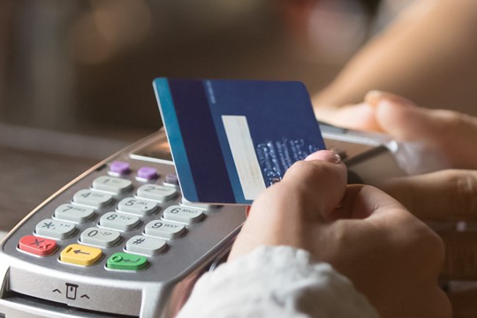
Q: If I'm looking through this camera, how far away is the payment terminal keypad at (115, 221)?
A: 45.0 cm
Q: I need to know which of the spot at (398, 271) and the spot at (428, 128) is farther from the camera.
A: The spot at (428, 128)
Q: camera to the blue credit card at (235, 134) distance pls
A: 48.2 cm
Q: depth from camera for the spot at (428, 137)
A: 56.1 cm
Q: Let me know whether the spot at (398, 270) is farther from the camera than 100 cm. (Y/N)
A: N
